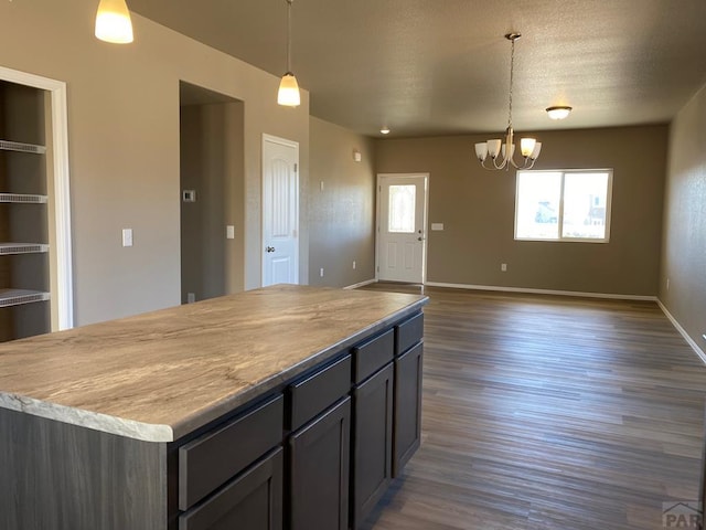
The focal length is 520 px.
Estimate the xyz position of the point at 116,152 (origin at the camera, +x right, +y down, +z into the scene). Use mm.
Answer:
(-1643, -777, 3615)

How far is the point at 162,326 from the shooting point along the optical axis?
193 centimetres

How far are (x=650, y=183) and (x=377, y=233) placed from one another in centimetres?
466

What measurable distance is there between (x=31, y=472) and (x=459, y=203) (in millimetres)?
8806

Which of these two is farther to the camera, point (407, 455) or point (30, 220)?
point (30, 220)

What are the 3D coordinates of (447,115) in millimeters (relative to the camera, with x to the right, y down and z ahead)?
(1333, -2112, 7355)

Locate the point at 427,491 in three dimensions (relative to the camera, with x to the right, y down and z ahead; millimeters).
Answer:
(361, 1098, 2521)

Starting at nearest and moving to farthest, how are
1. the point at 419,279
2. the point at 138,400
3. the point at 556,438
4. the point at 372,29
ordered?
the point at 138,400, the point at 556,438, the point at 372,29, the point at 419,279

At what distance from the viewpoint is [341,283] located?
29.0ft

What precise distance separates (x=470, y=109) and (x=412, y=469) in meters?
5.39

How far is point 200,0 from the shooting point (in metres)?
3.45

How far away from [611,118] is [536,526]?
22.2 ft

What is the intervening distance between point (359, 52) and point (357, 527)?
12.4ft

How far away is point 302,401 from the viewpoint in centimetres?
155

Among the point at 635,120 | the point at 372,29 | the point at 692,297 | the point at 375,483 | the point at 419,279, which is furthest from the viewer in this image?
the point at 419,279

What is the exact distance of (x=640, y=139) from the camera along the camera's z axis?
8172mm

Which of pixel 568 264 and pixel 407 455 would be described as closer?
pixel 407 455

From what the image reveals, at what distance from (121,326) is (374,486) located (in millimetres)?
1188

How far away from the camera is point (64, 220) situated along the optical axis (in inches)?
128

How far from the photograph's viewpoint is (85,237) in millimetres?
3406

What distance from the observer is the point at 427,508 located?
2.38 metres

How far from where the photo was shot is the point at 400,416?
2387 millimetres

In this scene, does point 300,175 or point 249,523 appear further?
point 300,175
